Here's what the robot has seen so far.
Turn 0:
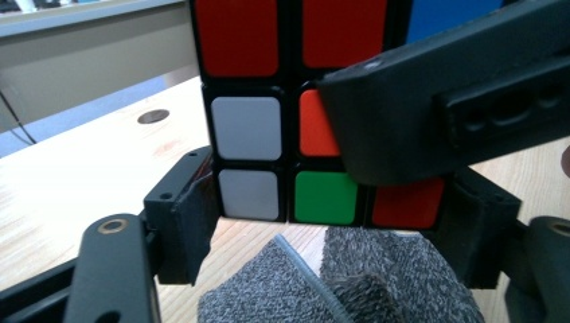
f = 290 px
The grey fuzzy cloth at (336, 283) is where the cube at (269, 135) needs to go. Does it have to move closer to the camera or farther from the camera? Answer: farther
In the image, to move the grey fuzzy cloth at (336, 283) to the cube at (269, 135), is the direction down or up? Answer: up
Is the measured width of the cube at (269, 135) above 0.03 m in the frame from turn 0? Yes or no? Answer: no
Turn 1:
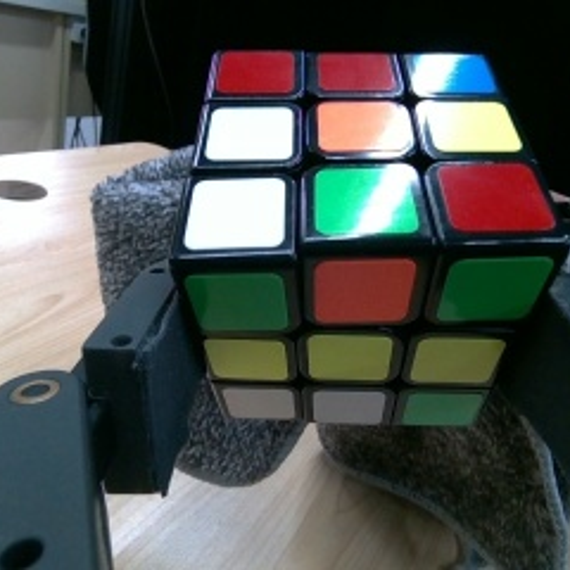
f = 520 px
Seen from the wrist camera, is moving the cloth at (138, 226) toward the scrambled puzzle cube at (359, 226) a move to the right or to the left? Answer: right
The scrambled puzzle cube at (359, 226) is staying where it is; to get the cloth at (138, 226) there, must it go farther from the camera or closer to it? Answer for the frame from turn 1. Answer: closer
